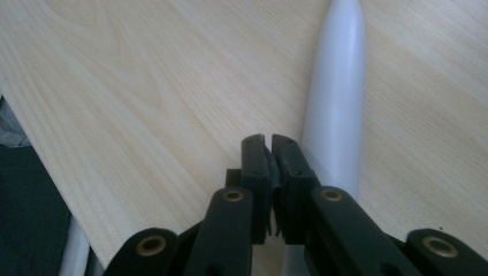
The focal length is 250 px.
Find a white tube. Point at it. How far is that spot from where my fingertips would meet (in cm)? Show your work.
Where the fingertips would meet: at (263, 152), depth ≈ 11.2 cm
White tube: at (333, 130), depth ≈ 9.7 cm
Ahead = object depth - fingertip depth = 9.7 - 11.2 = -1.5 cm
Right of the fingertips ≈ 2.6 cm
Down from the fingertips ≈ -0.9 cm
Straight-line distance = √(ahead² + right² + down²) = √((-1.5)² + 2.6² + (-0.9)²) = 3.1 cm
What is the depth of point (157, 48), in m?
0.150
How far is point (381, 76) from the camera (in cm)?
14.1
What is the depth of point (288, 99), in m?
0.136
